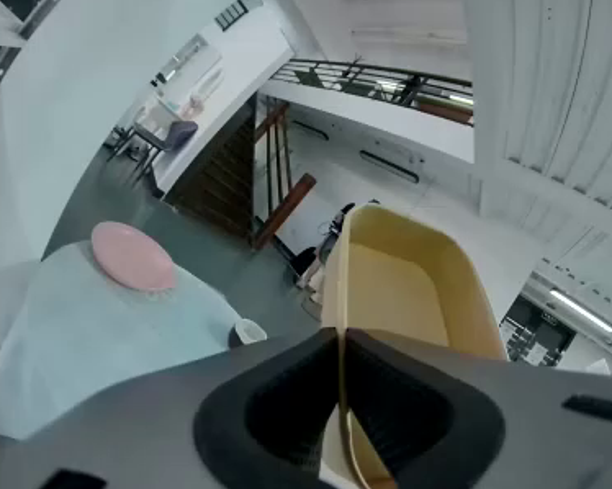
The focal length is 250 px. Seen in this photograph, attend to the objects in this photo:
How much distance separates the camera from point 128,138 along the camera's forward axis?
2.103 meters

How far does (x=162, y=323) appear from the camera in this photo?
55.9cm

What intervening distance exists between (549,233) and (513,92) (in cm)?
212.9

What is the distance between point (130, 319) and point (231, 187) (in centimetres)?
322.7

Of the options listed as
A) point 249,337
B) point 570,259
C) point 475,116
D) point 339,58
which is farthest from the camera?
point 339,58

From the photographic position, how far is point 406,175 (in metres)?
3.337

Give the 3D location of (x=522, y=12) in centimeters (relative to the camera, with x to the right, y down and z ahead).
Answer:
(130.8, -140.8, 76.2)

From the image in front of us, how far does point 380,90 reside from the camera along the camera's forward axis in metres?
3.521

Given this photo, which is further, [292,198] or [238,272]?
[292,198]

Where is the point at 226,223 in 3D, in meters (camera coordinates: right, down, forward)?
(-1.036, -0.262, 3.202)

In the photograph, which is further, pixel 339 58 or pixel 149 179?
pixel 339 58

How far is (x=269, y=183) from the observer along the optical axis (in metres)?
3.827

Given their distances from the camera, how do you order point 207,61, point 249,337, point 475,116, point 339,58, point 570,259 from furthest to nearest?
point 339,58 > point 207,61 > point 570,259 > point 475,116 > point 249,337

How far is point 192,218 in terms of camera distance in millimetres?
2662

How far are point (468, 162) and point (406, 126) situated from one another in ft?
3.170

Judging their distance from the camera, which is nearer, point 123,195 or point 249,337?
point 249,337

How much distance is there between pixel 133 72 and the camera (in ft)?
1.075

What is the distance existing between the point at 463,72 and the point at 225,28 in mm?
5800

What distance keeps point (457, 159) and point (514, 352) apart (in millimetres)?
4400

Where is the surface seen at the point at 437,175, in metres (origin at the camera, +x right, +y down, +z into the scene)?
(1.985, -1.013, 3.312)

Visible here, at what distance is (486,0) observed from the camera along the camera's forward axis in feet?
2.598

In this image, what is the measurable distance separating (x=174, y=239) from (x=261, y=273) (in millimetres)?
1082

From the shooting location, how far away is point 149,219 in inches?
74.58
